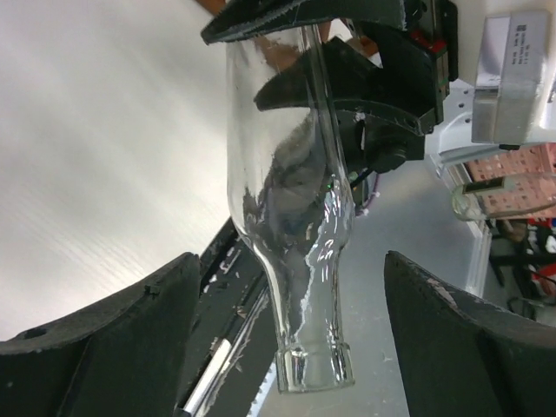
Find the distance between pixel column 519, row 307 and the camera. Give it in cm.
356.7 centimetres
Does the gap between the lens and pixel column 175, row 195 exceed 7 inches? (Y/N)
Y
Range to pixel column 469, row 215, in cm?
79.5 centimetres
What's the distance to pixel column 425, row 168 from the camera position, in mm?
726 millimetres
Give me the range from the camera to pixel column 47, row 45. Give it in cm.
30.2 centimetres
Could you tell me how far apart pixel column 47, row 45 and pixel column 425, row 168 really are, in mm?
637 millimetres
